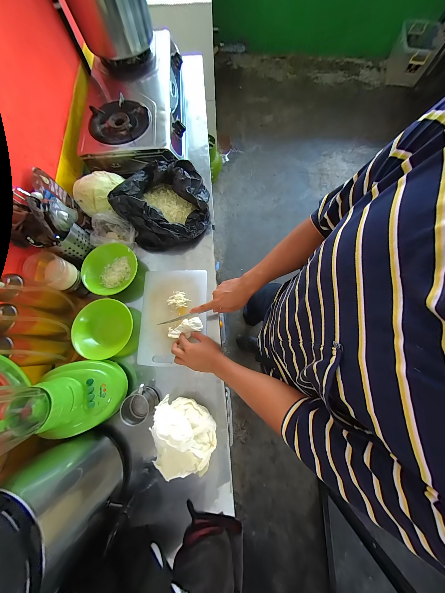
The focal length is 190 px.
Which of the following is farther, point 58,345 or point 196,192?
point 196,192

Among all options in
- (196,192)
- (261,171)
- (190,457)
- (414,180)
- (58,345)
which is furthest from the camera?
(261,171)

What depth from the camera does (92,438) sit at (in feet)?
1.566

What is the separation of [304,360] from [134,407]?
490 mm

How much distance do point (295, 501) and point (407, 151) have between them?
164.4 centimetres

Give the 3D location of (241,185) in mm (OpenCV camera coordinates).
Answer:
(167, -959, 1624)

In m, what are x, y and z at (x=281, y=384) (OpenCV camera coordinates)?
(0.127, 0.189, 0.404)

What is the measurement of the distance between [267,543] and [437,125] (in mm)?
1748

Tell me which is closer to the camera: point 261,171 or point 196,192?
point 196,192

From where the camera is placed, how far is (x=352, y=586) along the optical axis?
0.998m

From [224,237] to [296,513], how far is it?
185.0 centimetres

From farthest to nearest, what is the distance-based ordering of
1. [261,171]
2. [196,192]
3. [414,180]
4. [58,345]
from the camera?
1. [261,171]
2. [196,192]
3. [58,345]
4. [414,180]

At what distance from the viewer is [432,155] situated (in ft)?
0.595

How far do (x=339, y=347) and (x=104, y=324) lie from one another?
0.594m

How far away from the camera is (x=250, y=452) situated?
120.7 centimetres

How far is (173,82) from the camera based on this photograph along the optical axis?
758mm

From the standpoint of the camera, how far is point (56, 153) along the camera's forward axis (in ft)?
2.094

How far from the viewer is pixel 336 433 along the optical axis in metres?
0.251

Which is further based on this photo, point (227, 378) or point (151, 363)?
point (151, 363)

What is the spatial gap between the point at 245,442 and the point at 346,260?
136.3 cm

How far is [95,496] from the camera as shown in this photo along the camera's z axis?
16.81 inches

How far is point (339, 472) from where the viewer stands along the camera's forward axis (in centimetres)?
25.1

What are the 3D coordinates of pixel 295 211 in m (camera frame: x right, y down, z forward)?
(0.612, -0.709, 1.575)
